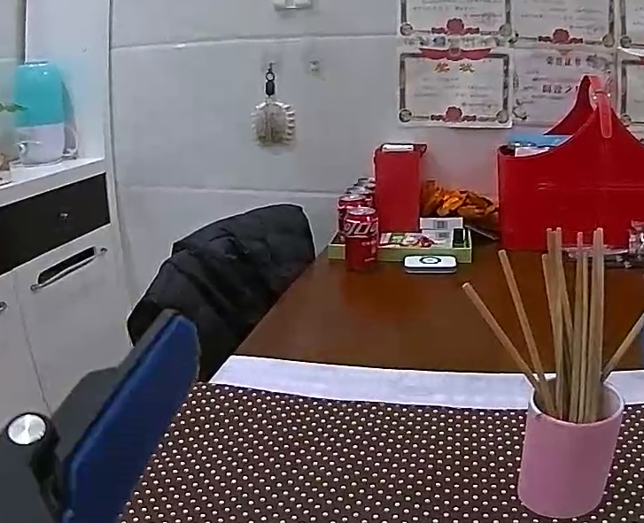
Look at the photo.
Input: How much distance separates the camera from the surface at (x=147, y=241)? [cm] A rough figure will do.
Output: Around 156 cm
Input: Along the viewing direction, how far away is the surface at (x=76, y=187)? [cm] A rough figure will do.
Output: Around 137 cm
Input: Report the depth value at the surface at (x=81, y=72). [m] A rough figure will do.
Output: Around 1.42 m
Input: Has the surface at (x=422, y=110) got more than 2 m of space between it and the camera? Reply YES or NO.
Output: NO
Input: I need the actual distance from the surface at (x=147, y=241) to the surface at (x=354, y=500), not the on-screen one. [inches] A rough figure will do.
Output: Around 49 in
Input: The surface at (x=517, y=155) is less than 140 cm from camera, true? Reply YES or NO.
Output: YES
